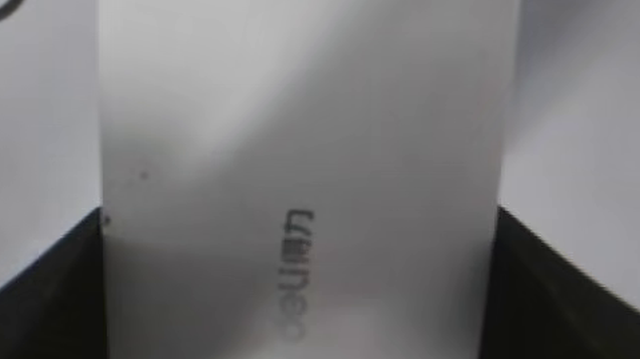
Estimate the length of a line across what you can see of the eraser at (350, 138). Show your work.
Real span ≈ 6.1 cm
Edge pixels: (102, 138), (503, 138)
Span in the image = 503 - 102 = 401 px
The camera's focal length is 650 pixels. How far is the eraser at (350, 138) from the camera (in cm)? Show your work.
Depth = focal length · real span / span in the image = 650 · 6.1 / 401 = 9.9 cm
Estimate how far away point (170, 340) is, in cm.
10.7
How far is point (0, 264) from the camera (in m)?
0.217
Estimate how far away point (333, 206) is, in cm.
10.2
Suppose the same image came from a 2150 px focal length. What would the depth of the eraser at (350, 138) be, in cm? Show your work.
Depth = focal length · real span / span in the image = 2150 · 6.1 / 401 = 32.7 cm
